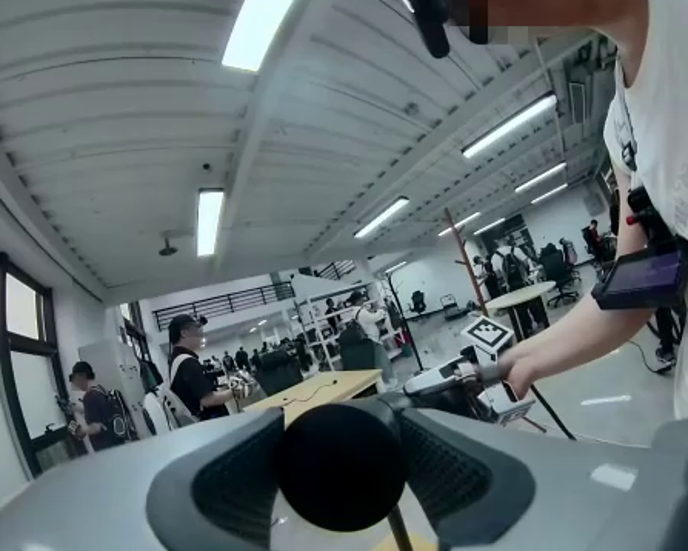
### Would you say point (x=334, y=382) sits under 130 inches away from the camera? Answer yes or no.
Yes.

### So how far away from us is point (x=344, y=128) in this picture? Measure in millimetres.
~2041 millimetres.

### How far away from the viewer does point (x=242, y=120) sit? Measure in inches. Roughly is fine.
~61 inches.

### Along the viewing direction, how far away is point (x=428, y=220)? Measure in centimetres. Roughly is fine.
~486 centimetres.

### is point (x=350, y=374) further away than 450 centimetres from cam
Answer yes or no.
No.

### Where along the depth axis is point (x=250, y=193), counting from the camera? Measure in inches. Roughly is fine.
~96 inches.

